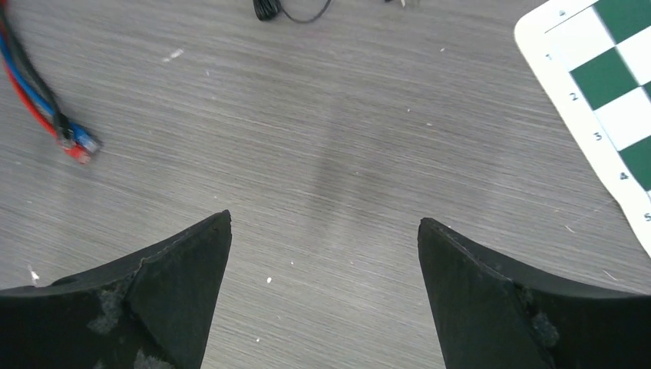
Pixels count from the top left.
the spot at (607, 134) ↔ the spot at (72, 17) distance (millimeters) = 519
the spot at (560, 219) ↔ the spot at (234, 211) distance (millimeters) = 289
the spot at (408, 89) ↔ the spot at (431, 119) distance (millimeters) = 33
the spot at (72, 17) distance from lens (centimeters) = 34.7
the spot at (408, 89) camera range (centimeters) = 29.0
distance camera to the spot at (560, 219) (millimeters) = 273
